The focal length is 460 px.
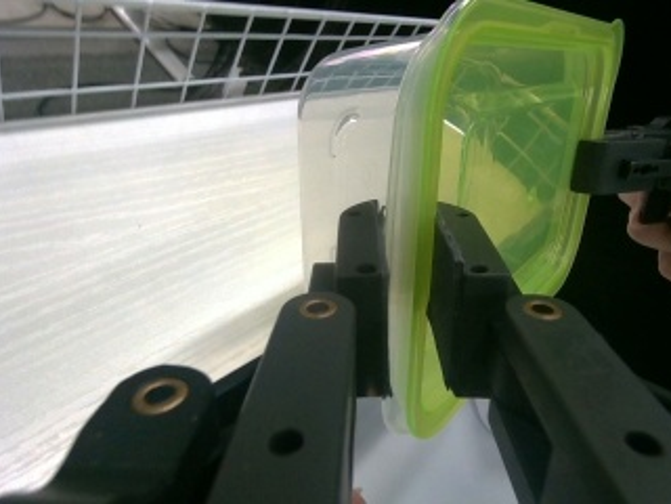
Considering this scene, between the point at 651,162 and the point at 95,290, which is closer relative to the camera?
the point at 651,162

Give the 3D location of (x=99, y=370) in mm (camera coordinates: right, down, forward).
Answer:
(-158, 80, 320)

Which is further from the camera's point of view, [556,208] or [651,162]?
[556,208]

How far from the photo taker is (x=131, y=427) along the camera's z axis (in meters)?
0.056

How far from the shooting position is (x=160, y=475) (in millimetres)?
50

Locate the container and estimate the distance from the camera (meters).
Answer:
(495,148), 0.186 meters

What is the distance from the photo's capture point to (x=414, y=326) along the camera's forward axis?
10.2 centimetres

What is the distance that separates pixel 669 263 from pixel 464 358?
22.3 cm

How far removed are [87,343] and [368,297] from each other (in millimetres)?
306

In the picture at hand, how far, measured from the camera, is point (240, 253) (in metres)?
0.429

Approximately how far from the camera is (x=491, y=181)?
193mm

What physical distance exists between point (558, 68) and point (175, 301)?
0.314 metres

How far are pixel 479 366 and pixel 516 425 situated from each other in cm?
1.4

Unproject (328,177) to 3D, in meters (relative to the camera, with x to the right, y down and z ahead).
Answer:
(-0.002, -0.026, 0.160)

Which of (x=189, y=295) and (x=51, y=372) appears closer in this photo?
(x=51, y=372)

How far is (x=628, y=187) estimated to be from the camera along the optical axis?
0.192m

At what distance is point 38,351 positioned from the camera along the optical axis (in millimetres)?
312

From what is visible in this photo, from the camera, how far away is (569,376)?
2.32 inches
